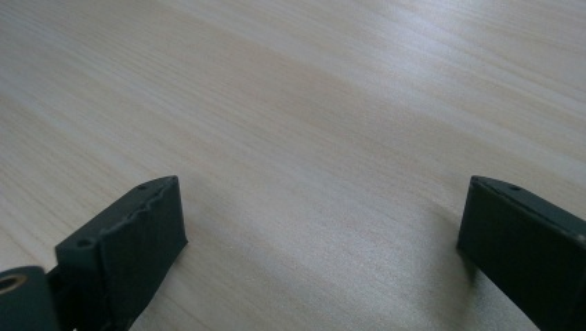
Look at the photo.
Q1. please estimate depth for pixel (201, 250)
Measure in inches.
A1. 3.9 in

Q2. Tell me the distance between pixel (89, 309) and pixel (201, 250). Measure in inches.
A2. 1.7 in

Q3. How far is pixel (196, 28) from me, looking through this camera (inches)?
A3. 5.8 in

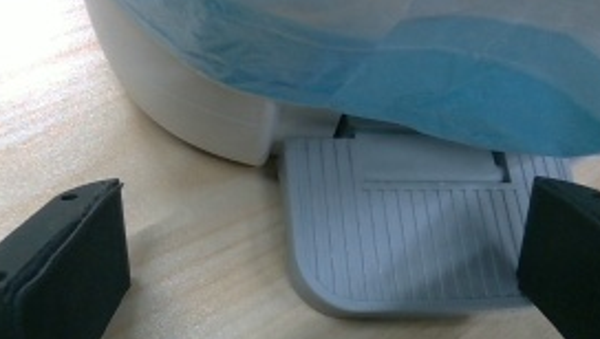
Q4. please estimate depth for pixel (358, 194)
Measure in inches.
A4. 4.3 in

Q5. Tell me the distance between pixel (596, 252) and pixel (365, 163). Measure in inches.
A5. 2.0 in

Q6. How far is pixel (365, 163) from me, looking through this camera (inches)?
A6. 4.4 in

